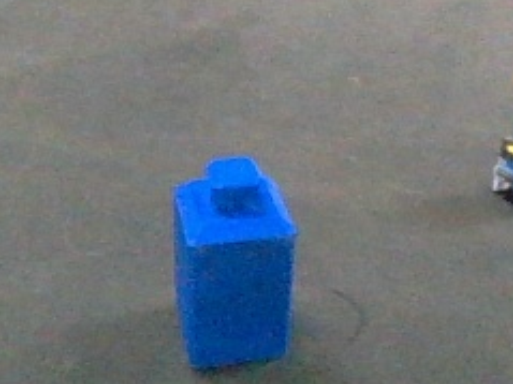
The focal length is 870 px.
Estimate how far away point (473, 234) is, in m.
0.488
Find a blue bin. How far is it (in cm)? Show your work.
Location: (235, 230)
Endpoints: (234, 157), (239, 363)
Size in the image = √((239 − 234)² + (363 − 157)²) = 206 px
True size ≈ 9.4 cm
Depth = focal length × true size ÷ size in the image = 870 × 9.4 ÷ 206 = 39.7 cm
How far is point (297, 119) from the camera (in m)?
0.613
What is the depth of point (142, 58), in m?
0.702
